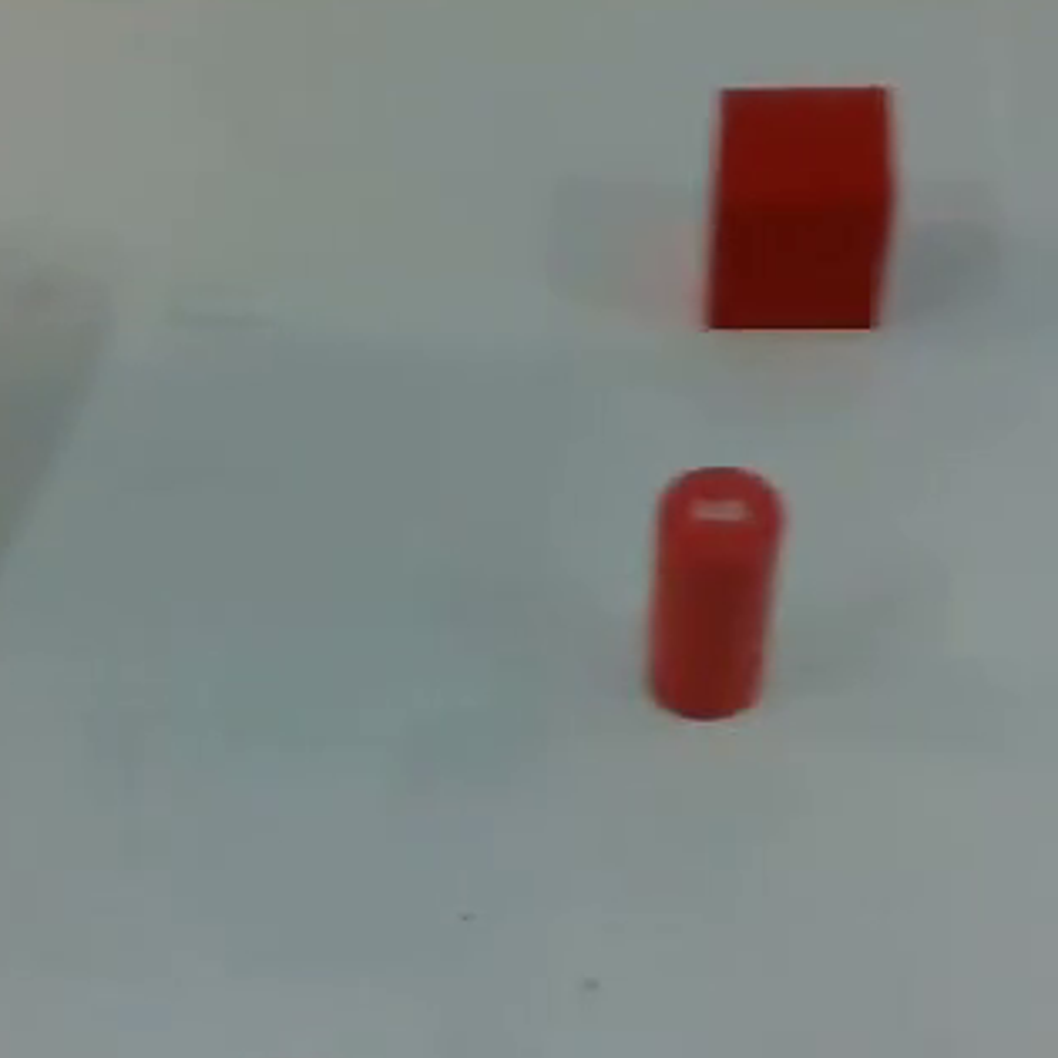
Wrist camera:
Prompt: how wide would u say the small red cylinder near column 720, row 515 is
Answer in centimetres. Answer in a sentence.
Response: From the image, the width of the small red cylinder near column 720, row 515 is estimated at 2.5 centimetres.

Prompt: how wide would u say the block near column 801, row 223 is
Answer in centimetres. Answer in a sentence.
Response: From the image, the width of the block near column 801, row 223 is estimated at 4.7 centimetres.

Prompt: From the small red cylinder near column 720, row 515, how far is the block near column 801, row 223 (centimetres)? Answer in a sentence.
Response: The distance separating the small red cylinder near column 720, row 515 and the block near column 801, row 223 is roughly 13.4 centimetres.

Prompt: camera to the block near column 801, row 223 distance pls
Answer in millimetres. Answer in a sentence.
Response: The camera is separated from the block near column 801, row 223 by 547 millimetres.

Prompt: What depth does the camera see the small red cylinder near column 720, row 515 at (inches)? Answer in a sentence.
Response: The range from the camera to the small red cylinder near column 720, row 515 is 17.7 inches.

